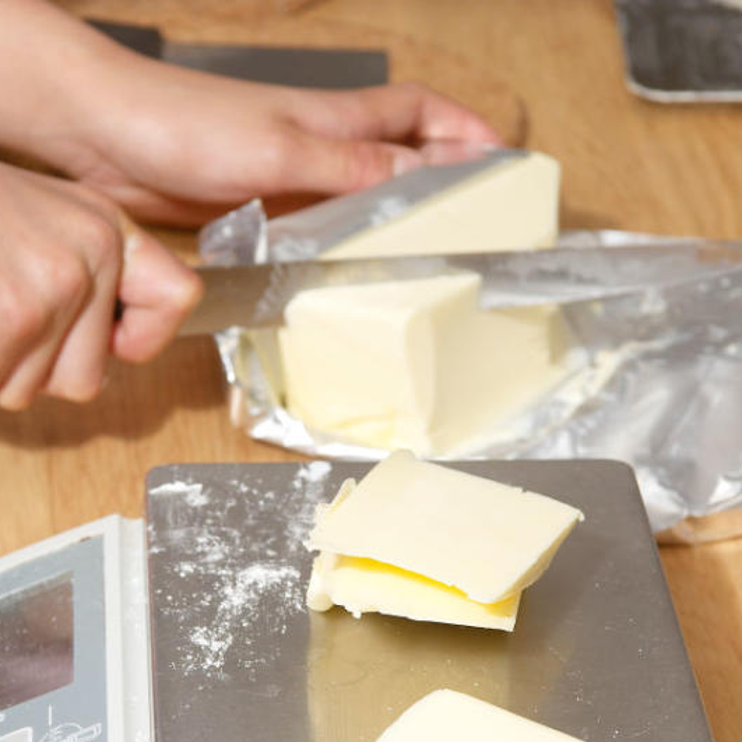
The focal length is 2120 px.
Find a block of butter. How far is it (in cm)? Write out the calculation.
Pixel: (414, 362)
Edge pixels: (282, 362), (562, 359)
Span in the image = √((562 − 282)² + (362 − 359)²) = 280 px
Physical span ≈ 9.7 cm
Depth = focal length × physical span ÷ span in the image = 2120 × 9.7 ÷ 280 = 73.4 cm
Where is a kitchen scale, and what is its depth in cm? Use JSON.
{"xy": [277, 713], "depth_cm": 55.8}
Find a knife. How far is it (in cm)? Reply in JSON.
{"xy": [294, 275], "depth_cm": 72.7}
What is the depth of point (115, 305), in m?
0.727
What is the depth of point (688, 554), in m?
0.711
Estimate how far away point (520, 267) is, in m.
0.744
